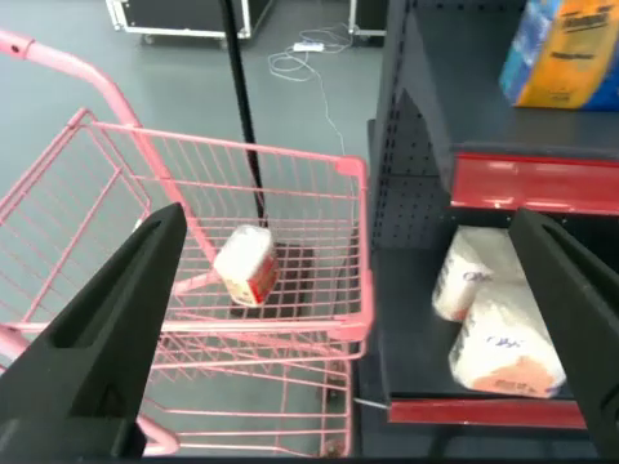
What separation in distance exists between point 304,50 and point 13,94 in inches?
58.42

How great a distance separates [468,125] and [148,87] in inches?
85.05

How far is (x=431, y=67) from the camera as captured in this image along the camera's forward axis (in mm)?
398

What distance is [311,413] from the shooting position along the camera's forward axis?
1.026 meters

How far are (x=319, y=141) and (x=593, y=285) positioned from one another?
182.4cm

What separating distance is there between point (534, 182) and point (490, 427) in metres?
0.862

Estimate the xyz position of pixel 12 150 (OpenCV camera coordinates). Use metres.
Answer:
(-1.267, -0.349, 1.850)

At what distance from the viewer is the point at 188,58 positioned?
234.8cm

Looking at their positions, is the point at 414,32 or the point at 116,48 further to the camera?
the point at 116,48

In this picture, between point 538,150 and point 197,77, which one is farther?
point 197,77

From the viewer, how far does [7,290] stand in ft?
4.499

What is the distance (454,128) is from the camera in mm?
323

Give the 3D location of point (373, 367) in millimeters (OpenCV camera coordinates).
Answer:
(154, 327, 1016)

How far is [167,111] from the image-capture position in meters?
2.031

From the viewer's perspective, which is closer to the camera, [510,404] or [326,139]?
[510,404]

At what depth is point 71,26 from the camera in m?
2.602

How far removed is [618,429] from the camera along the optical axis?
81 mm

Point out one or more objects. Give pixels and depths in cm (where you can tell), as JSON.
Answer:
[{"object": "cart", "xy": [230, 168]}, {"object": "tub", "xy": [245, 263], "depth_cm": 57.6}]
